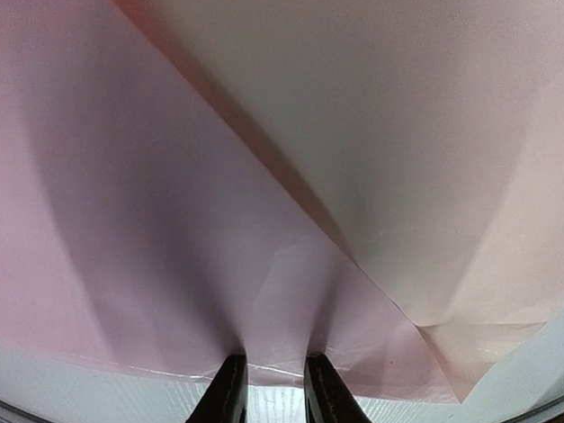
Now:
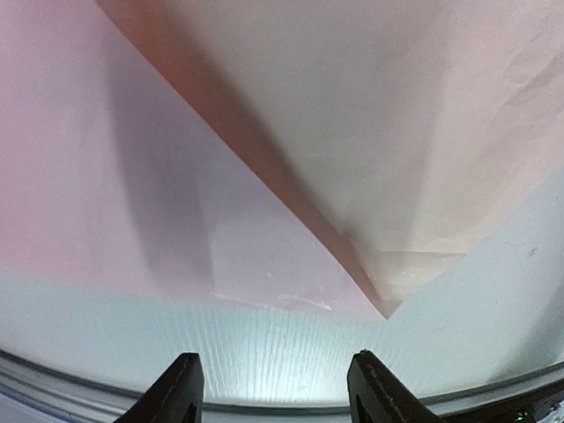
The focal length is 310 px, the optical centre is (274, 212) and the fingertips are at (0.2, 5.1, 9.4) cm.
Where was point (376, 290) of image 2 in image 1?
[449, 368]
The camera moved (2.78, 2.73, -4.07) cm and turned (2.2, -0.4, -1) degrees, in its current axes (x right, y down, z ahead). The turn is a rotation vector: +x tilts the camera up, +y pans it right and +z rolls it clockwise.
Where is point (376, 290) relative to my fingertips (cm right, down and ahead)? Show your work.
Same point in image 1: (449, 368)
Lens distortion: too large to triangulate
Estimated depth ≈ 13.7 cm
Right of the camera ≈ 4.8 cm
Down from the camera ≈ 3.7 cm
Offset = (right, down, depth) - fingertips = (4.8, 3.7, 13.7) - (0.2, 5.1, 9.4) = (4.6, -1.4, 4.3) cm
Between the fingers? no
